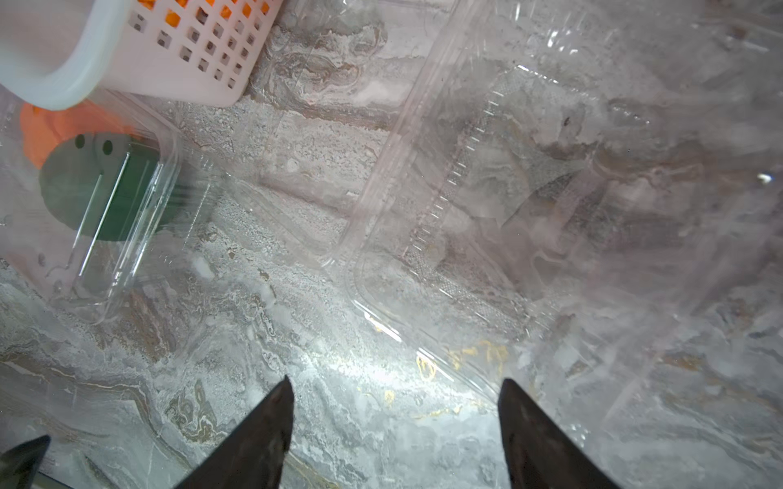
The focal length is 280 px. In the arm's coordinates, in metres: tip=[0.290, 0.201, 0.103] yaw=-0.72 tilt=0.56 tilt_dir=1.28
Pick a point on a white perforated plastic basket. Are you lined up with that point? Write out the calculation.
White perforated plastic basket: at (180, 49)
Where the gripper would land: (426, 326)
Gap right in the image: about -0.125 m
Gap up in the image: about 0.148 m
Image right, in the arm's axes = (cos(yaw), sin(yaw)) = (cos(-0.72), sin(-0.72)) = (0.752, -0.659)
Image up, in the arm's axes = (-sin(yaw), cos(yaw)) = (0.659, 0.752)
Move = gap right * image right + gap up * image up = -0.125 * (0.752, -0.659) + 0.148 * (0.659, 0.752) = (0.004, 0.194) m
Target = tip + move = (0.290, 0.201) + (0.004, 0.194) = (0.294, 0.395) m
Distance to move = sqrt(0.004^2 + 0.194^2) = 0.194 m
Lined up (within 0.02 m)? 0.194 >= 0.02, so no
